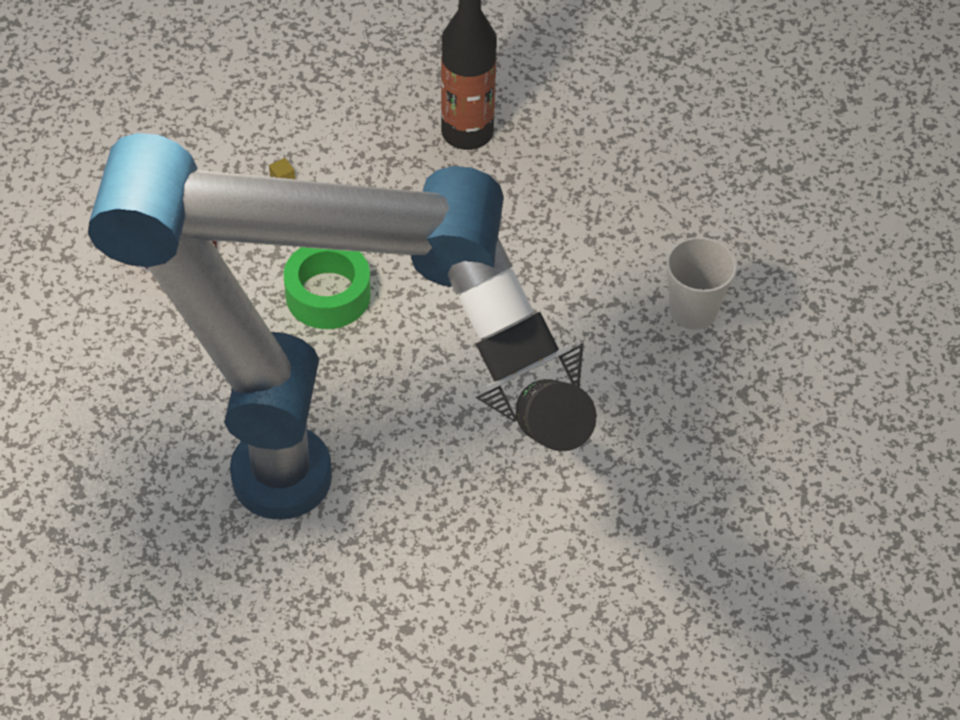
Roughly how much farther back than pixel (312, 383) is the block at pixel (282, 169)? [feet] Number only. 1.4
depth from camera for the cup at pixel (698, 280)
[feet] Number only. 9.2
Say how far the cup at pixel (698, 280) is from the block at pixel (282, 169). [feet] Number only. 2.0
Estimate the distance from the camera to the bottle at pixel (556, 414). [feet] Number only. 7.5
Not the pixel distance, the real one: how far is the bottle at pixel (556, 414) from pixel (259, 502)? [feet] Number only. 1.6
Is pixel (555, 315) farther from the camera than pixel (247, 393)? Yes.
